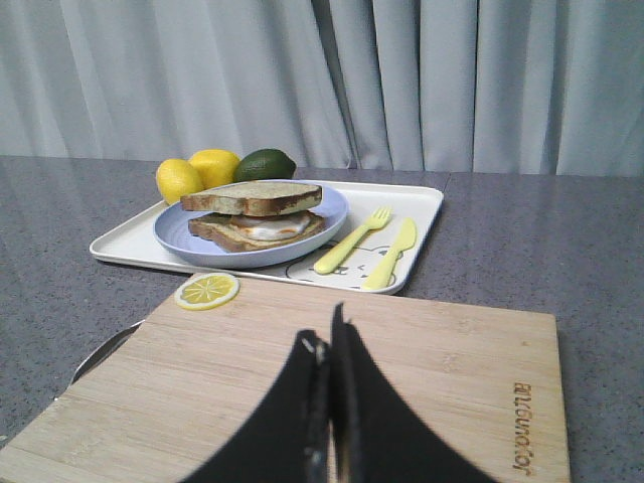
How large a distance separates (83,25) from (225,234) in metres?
0.553

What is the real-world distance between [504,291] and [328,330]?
0.172 metres

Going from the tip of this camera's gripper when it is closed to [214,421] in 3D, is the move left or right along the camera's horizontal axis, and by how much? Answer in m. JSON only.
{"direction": "left", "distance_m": 0.069}

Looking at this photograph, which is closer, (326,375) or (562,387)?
(326,375)

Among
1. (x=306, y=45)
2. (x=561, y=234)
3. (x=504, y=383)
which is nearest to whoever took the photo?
(x=504, y=383)

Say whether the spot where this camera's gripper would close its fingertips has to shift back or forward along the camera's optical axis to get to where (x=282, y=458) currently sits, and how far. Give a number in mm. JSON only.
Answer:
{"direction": "back", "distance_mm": 50}

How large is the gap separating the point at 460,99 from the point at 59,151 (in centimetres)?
78.9

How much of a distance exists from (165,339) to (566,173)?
577mm

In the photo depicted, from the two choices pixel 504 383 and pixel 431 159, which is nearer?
pixel 504 383

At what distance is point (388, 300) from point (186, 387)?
17.6 cm

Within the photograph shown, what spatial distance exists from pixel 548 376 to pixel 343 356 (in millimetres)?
282

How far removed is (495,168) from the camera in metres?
0.720

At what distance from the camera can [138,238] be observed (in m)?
0.611

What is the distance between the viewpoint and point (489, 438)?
28.7 cm

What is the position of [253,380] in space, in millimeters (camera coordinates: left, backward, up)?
(46, -347, -105)

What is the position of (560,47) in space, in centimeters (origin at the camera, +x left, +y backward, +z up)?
(-30.6, -63.2, 23.0)

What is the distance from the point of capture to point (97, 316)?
46.9 cm

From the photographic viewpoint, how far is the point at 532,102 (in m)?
0.672

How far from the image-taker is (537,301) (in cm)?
43.3

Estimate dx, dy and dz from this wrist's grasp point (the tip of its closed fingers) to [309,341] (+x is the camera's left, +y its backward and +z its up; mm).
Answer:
(5, 13, 9)

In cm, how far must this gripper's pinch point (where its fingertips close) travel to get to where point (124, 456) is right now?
24.0

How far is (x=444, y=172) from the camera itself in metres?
0.739

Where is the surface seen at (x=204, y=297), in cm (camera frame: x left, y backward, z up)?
(10.2, -44.5, -6.0)

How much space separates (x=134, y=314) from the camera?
1.527ft

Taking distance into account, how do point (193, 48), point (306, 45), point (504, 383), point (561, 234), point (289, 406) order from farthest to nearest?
point (193, 48), point (306, 45), point (561, 234), point (504, 383), point (289, 406)

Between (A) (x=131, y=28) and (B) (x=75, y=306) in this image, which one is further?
(A) (x=131, y=28)

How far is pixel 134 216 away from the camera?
68.0cm
